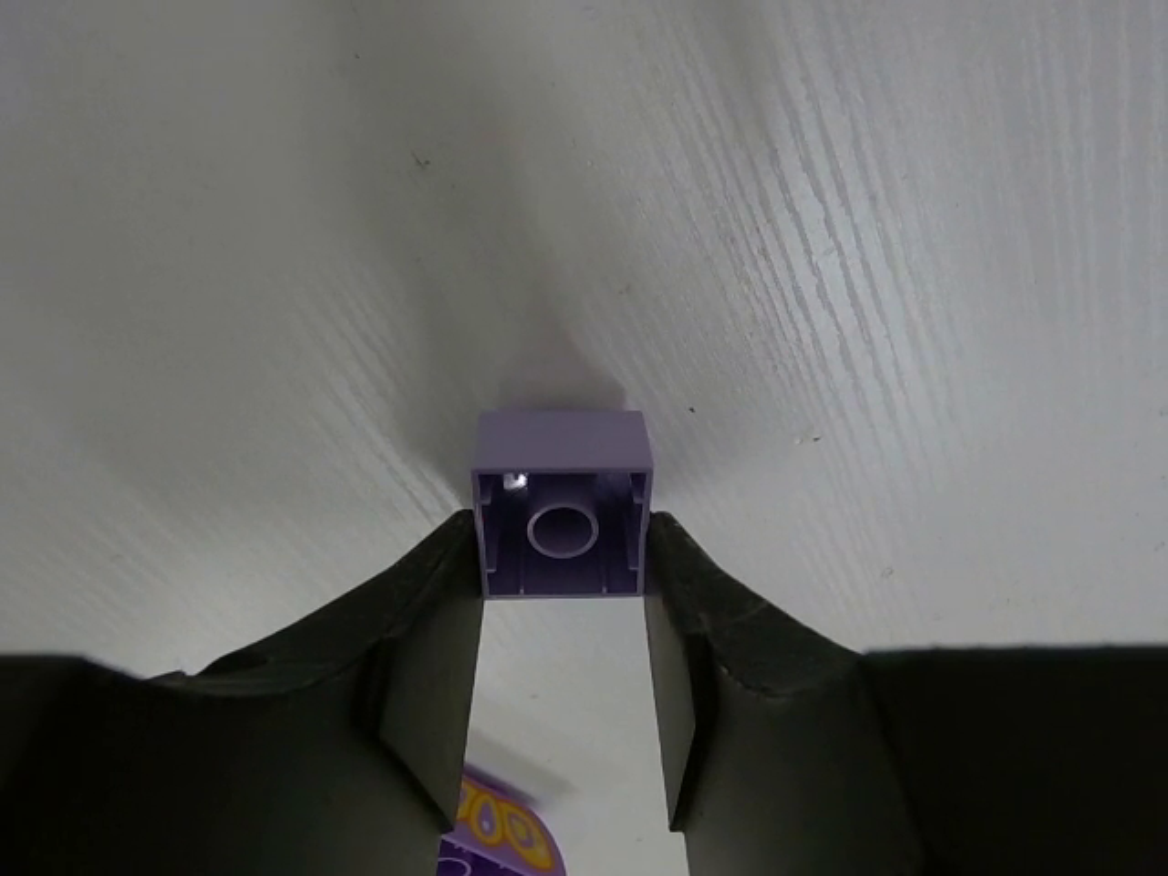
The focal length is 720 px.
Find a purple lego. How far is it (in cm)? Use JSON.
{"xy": [561, 475], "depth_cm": 13.4}
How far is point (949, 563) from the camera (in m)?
0.173
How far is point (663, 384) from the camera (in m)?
0.140
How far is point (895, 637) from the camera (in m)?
0.186
